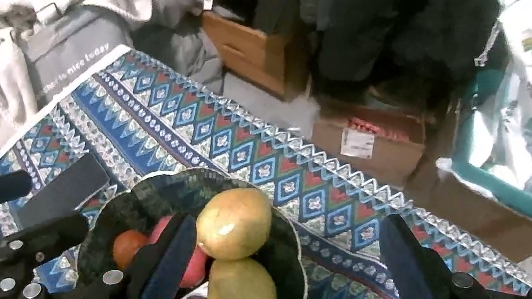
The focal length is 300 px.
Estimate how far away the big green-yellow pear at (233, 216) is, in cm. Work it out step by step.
Physical size: about 6.4 cm
Edge pixels: (233, 189), (235, 259)
Size in the image = sqrt((235 - 233)^2 + (259 - 189)^2) = 70 px
Distance from the camera = focal length * physical size / size in the image = 300 * 6.4 / 70 = 27.4 cm
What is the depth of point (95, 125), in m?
0.416
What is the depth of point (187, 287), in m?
0.285
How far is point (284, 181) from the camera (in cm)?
36.2
